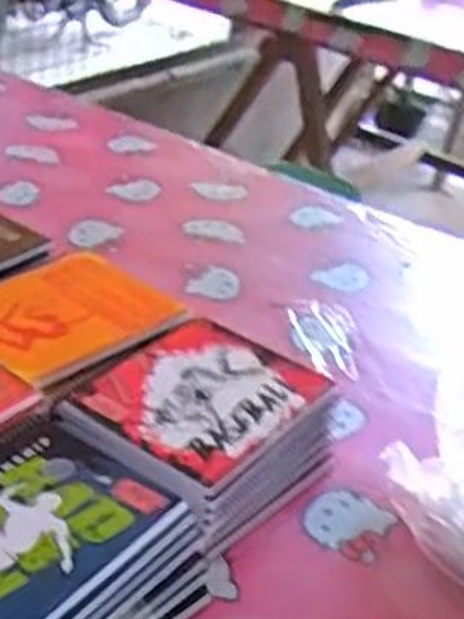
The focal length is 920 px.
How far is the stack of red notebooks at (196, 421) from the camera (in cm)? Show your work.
Endpoints: (128, 353), (288, 496)
True size ≈ 18.4 cm
Size in the image = √((288 - 128)² + (496 - 353)²) = 215 px
Depth = focal length · true size / size in the image = 920 · 18.4 / 215 = 78.7 cm
